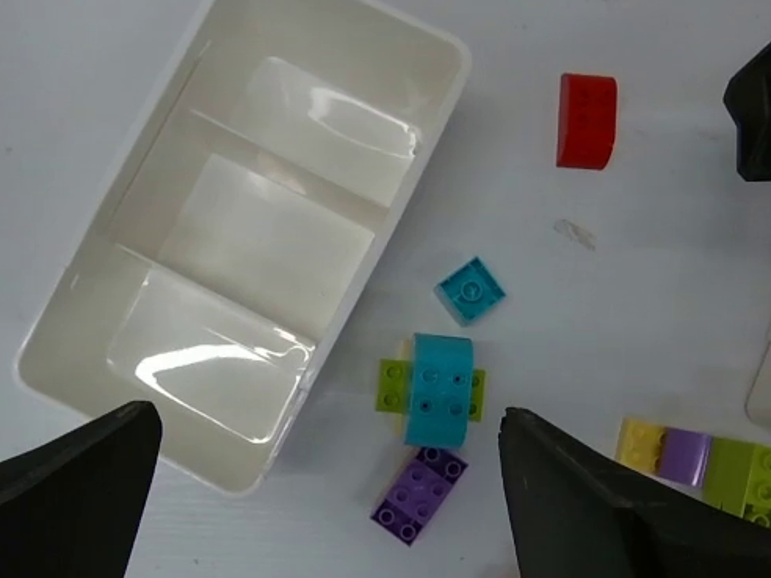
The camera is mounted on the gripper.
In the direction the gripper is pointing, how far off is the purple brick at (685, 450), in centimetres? 10.6 centimetres
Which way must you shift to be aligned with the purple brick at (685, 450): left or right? right
